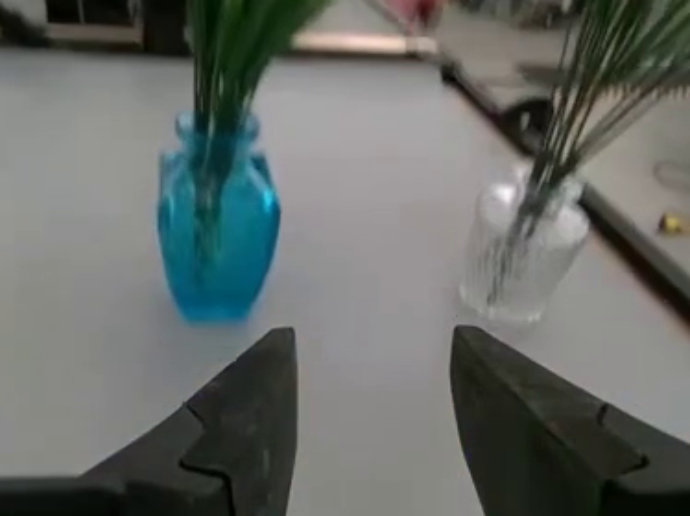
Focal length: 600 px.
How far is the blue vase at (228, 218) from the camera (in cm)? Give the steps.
Real size ≈ 6.9 cm
Edges: (157, 218), (279, 218)
Apparent size = 279 - 157 = 122 px
Depth = focal length · real size / apparent size = 600 · 6.9 / 122 = 33.9 cm
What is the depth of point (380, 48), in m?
0.831
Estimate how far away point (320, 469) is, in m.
0.298
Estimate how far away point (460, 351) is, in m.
0.099
